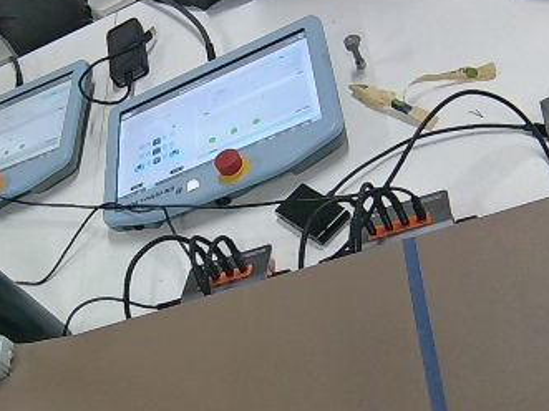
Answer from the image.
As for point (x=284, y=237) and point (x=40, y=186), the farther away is point (x=40, y=186).
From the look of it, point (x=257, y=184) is 83.2 centimeters from the camera.
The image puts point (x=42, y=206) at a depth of 99.7 centimeters.
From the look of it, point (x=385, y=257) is 59.4 centimeters from the camera.
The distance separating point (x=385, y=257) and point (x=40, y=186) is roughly 57.2 centimeters.
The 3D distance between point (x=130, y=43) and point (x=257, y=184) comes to 39.6 centimeters.
